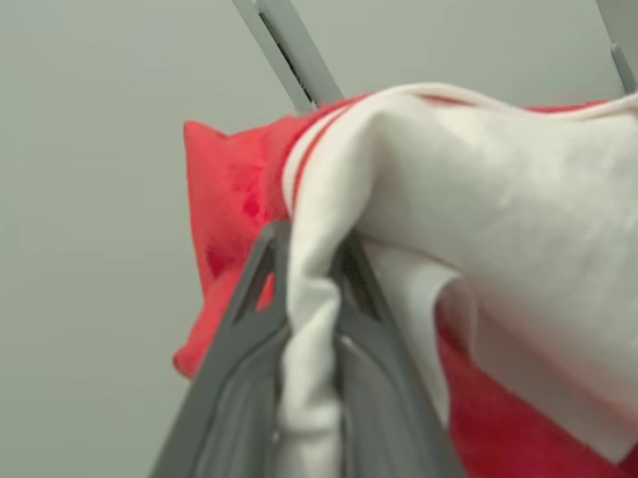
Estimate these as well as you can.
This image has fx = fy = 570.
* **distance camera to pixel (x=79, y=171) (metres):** 0.514
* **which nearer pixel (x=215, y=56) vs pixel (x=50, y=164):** pixel (x=50, y=164)
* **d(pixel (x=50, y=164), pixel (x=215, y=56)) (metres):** 0.232
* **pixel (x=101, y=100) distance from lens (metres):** 0.529
